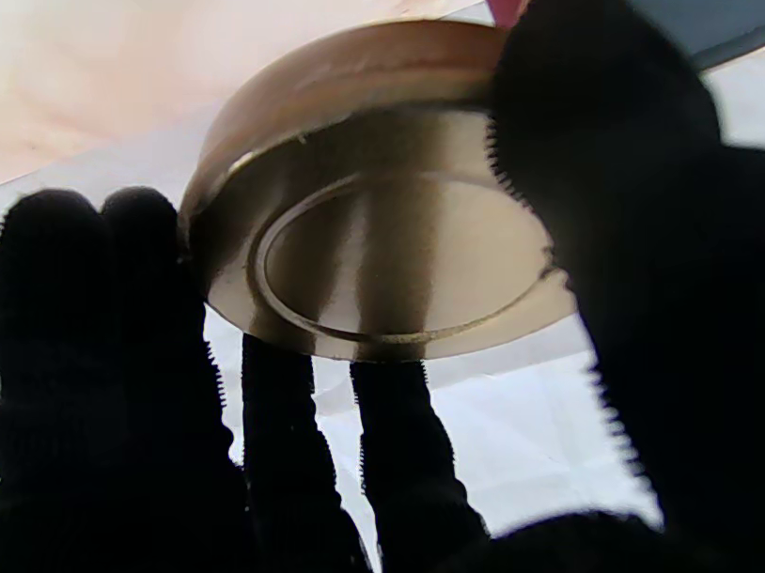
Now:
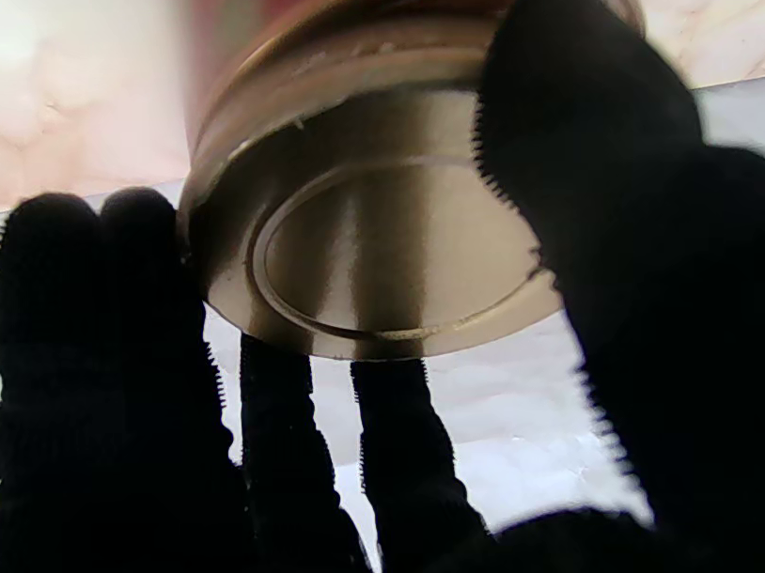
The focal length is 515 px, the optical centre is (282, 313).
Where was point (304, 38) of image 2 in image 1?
moved
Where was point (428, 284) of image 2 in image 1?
moved
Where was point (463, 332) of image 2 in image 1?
moved
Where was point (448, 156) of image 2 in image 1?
moved
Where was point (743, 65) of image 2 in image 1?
out of view
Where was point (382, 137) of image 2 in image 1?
moved
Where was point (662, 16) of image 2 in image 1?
out of view
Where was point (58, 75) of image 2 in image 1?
out of view
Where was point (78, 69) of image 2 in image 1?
out of view
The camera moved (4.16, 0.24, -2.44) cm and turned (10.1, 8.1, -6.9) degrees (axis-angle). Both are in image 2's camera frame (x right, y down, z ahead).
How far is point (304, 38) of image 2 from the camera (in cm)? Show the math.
Same point in image 1: it moved, so can't triangulate
Estimated depth: about 8.6 cm
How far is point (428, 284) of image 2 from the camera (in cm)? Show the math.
Same point in image 1: it moved, so can't triangulate
Estimated depth: about 11.0 cm
